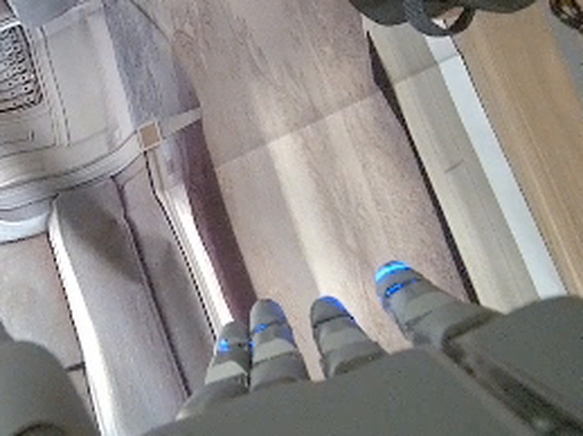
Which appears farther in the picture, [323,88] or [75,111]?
[75,111]

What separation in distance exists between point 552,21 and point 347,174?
0.581 feet

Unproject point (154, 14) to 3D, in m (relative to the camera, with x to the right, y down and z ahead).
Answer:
(-0.159, -0.216, 0.571)

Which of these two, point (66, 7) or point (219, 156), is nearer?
point (219, 156)

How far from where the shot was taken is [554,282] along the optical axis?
1.468 ft

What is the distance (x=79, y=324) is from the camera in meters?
0.538

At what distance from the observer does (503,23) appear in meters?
0.409

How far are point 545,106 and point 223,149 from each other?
0.256 metres

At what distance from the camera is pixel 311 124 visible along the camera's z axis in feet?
1.648

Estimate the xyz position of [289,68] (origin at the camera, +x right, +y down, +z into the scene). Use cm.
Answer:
(-0.9, -13.4, 52.2)

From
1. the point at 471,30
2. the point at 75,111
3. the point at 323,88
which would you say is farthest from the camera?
the point at 75,111

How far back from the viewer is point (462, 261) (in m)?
0.460

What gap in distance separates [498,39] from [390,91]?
93mm

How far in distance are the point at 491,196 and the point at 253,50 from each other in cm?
25.0

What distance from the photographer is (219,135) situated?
0.520 metres

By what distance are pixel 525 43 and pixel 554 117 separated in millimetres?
48

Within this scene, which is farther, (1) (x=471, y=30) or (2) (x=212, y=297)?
(2) (x=212, y=297)

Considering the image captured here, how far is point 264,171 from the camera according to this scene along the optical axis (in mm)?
501

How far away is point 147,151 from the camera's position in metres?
0.531

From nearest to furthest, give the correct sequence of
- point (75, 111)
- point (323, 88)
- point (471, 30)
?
point (471, 30)
point (323, 88)
point (75, 111)

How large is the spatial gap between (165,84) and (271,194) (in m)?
0.172

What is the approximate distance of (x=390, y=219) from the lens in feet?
1.554

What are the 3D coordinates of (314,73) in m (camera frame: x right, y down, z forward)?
(0.014, -0.126, 0.515)
